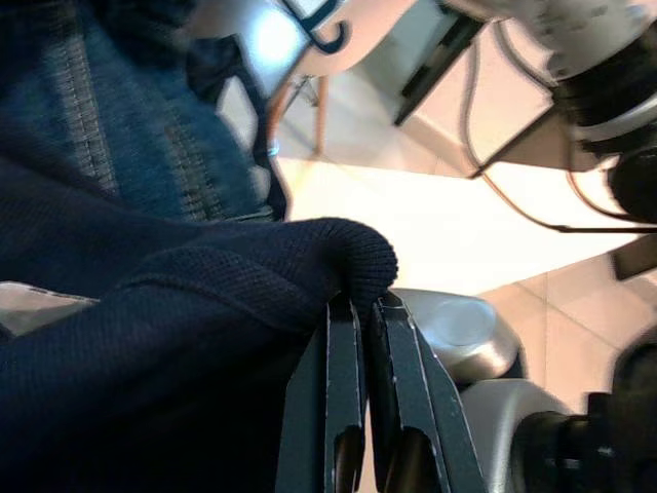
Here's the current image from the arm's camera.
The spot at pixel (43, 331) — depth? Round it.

7cm from the camera.

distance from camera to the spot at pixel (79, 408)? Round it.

That's 7cm.

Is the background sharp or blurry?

Somewhat blurry

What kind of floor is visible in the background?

It is a light-coloured tiled floor.

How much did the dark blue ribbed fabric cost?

The photo can't show what the fabric cost.

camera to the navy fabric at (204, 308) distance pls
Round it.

The depth is 7cm.

